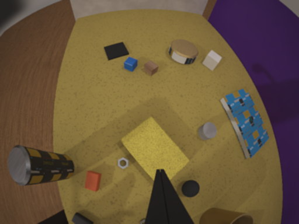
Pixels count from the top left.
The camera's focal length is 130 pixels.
For alignment with the nut seen at <120, 164>, the direction of travel is left.
The block seen at <93, 181> lies to the gripper's left.
The gap from the gripper tips to the cube seen at <130, 64> is around 246 millimeters.
For the fingertips to be even with the block seen at <93, 181>, the arm must advance 46 millimeters.
In this camera frame, the fingers aim at the block seen at <93, 181> once they move down.
